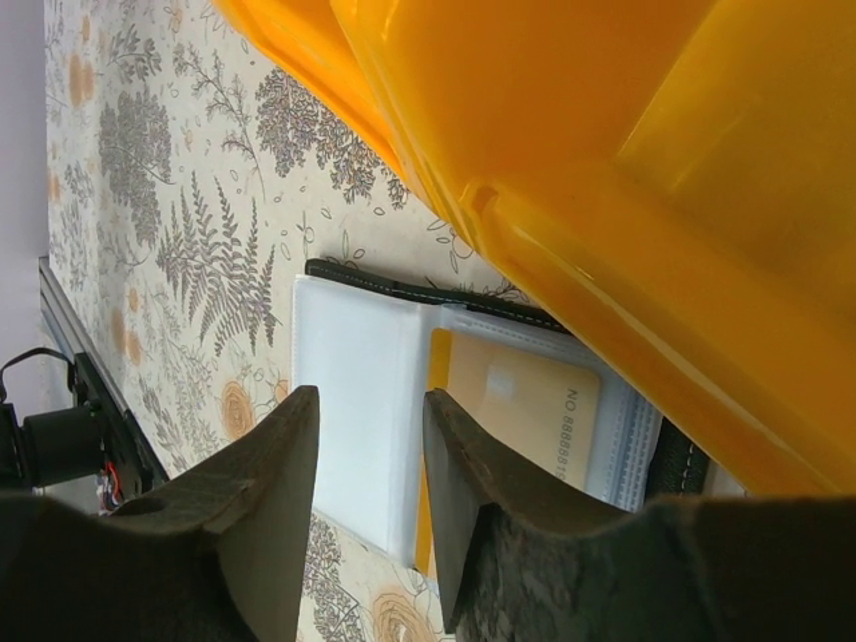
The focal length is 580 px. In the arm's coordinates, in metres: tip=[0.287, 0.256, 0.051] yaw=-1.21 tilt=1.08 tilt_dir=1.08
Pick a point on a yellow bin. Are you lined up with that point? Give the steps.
Yellow bin: pixel (669, 153)
Where the gripper would land if lowered vertically: (459, 378)
Gap right in the picture ≈ 0.052 m
Gap up in the picture ≈ 0.058 m
Picture right, in the arm's axes = (cos(yaw), sin(yaw)) = (cos(-1.21), sin(-1.21)) = (0.353, -0.936)
Picture up, in the arm's axes = (-sin(yaw), cos(yaw)) = (0.936, 0.353)
Move = gap right * picture right + gap up * picture up = 0.052 * (0.353, -0.936) + 0.058 * (0.936, 0.353) = (0.073, -0.028) m
New position = tip + move = (0.287, 0.256) + (0.073, -0.028) = (0.360, 0.228) m
Distance to move = sqrt(0.073^2 + (-0.028)^2) = 0.078 m
Lined up (within 0.02 m)? 0.078 >= 0.02, so no
